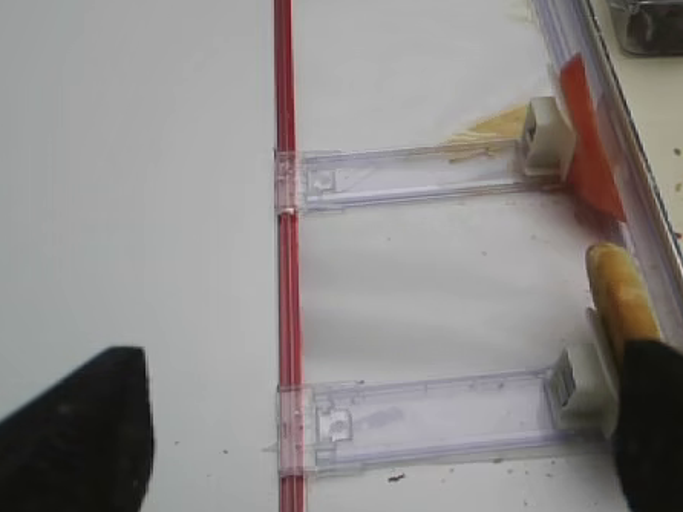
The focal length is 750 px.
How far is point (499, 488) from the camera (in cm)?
31.8
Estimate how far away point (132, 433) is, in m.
0.11
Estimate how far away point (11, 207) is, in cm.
40.5
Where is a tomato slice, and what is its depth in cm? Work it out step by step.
Position in the image: (590, 150)
Endpoints: (560, 69), (602, 221)
Size in pixels = sqrt((602 - 560)**2 + (221 - 69)**2) = 158 px
Real size ~ 8.1 cm
Distance = focal length * real size / size in pixels = 750 * 8.1 / 158 = 38.4 cm
